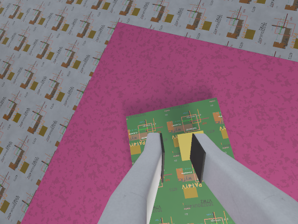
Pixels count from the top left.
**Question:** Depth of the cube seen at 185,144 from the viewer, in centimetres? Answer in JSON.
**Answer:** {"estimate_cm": 20.0}

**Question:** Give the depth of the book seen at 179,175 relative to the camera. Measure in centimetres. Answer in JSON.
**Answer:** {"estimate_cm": 22.5}

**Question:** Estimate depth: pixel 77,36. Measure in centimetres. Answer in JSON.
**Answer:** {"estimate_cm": 126.4}

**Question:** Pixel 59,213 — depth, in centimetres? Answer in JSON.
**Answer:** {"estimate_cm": 25.9}

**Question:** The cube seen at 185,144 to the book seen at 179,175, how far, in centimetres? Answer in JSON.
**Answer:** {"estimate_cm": 5.6}

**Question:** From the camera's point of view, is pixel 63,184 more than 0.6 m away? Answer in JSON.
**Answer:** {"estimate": false}

